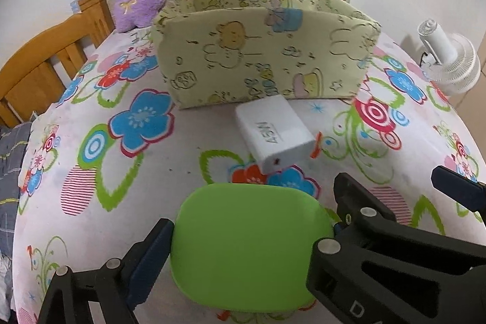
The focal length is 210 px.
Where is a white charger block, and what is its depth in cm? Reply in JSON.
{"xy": [276, 136], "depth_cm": 14.9}
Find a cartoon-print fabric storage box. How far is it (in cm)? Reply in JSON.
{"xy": [231, 42], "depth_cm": 13.5}
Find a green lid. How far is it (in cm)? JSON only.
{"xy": [243, 242], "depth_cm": 10.2}
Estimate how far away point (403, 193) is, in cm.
15.1
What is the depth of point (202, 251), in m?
0.100
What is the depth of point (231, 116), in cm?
19.3
